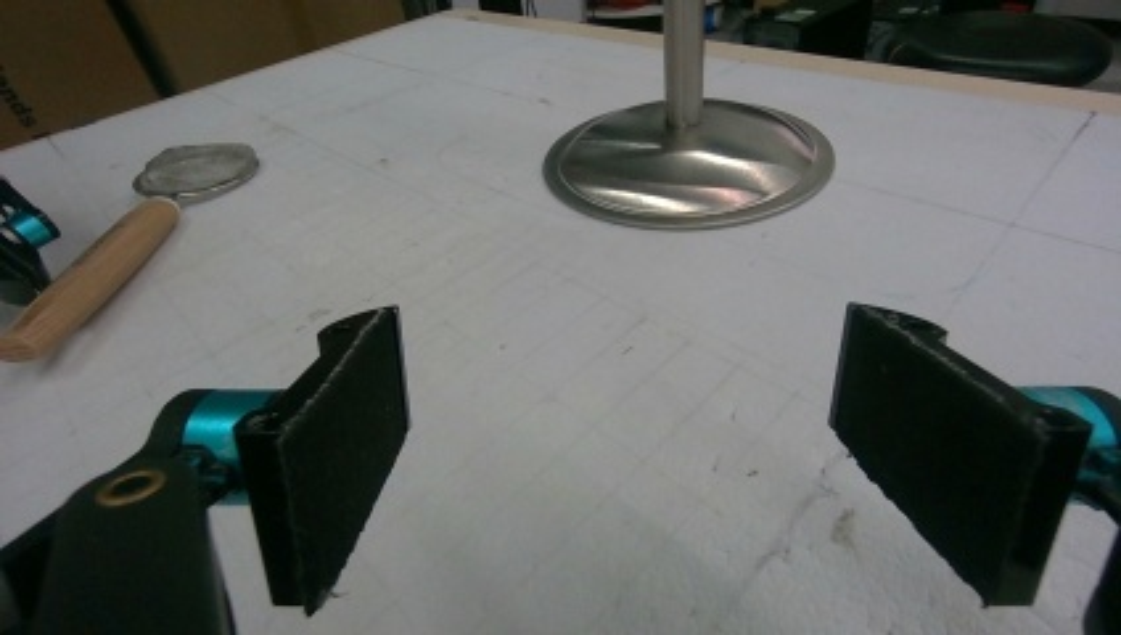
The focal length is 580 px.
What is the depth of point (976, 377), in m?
0.07
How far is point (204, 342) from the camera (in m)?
0.23
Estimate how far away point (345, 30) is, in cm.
182.5
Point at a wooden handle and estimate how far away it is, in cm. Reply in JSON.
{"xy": [115, 257], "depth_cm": 26.3}
